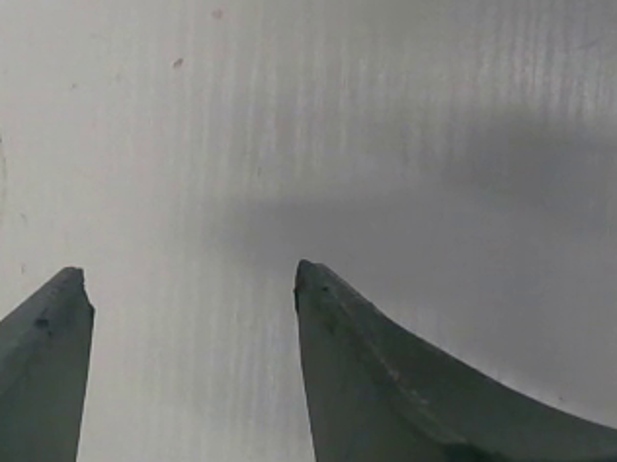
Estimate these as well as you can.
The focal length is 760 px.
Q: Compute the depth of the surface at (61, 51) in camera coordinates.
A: about 20.7 centimeters
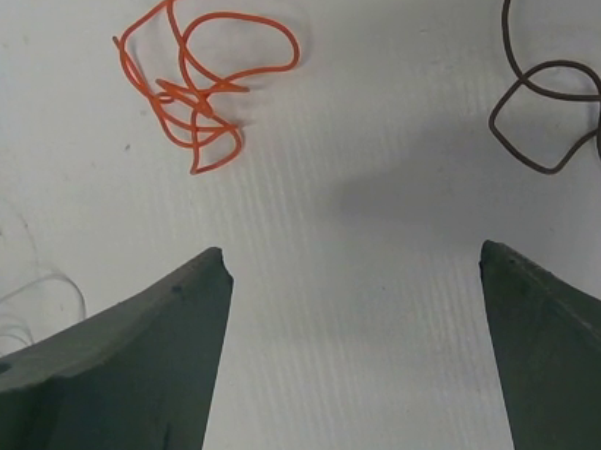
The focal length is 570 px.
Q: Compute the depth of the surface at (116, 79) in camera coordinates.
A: about 23.4 centimeters
